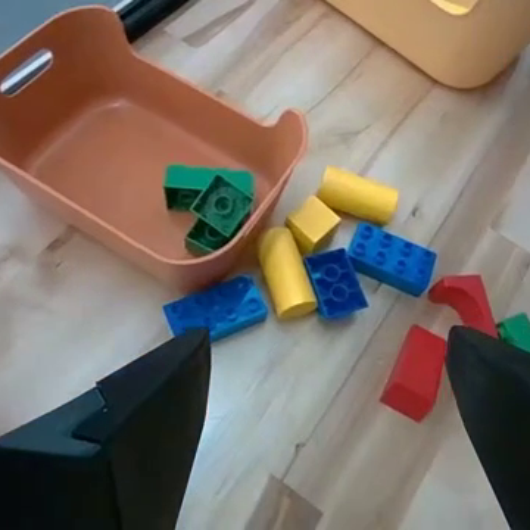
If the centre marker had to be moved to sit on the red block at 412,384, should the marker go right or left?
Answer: right
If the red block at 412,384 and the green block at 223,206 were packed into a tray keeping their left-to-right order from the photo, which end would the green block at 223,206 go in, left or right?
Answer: left
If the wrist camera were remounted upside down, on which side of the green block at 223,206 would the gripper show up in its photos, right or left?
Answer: left
